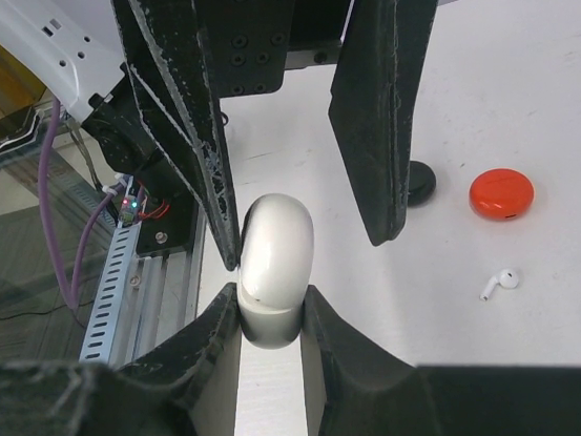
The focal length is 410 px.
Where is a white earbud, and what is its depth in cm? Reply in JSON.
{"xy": [506, 278], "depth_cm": 31.4}
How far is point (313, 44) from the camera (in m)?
0.170
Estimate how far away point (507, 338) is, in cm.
29.6
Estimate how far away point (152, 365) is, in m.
0.076
